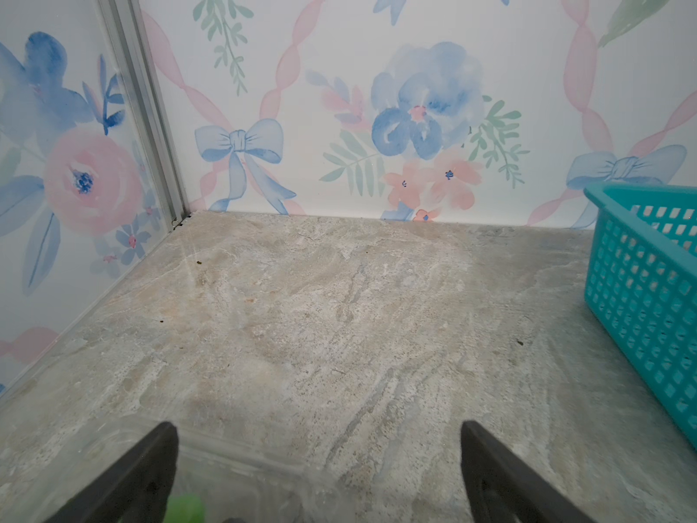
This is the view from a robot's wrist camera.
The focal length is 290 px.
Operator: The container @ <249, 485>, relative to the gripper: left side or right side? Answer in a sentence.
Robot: Aligning the TCP with the container @ <249, 485> requires a shift to the left.
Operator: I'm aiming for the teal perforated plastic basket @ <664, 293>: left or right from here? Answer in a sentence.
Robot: To center on the teal perforated plastic basket @ <664, 293>, the arm must translate right.
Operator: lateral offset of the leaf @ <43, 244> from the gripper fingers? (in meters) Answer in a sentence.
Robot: Lining my fingers up with the leaf @ <43, 244> takes a sideways move of 0.30 meters left.
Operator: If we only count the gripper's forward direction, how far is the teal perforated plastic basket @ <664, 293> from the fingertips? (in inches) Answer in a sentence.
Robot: The teal perforated plastic basket @ <664, 293> lies ahead of the gripper tips, along the gripper axis, by 4 inches.
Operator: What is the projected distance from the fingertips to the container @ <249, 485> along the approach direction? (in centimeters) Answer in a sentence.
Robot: The along-axis distance from the fingertips to the container @ <249, 485> works out to 4 centimeters.
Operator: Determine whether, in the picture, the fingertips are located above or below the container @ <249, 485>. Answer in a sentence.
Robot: In the picture, the fingertips are above the container @ <249, 485>.
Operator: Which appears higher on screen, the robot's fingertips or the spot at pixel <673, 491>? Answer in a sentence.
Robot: In the photo, the robot's fingertips appear higher than the spot at pixel <673, 491>.
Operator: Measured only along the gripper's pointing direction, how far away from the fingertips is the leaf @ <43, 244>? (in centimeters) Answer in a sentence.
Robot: Depth-wise, along the approach, the leaf @ <43, 244> lies in front of the fingers by 23 centimeters.
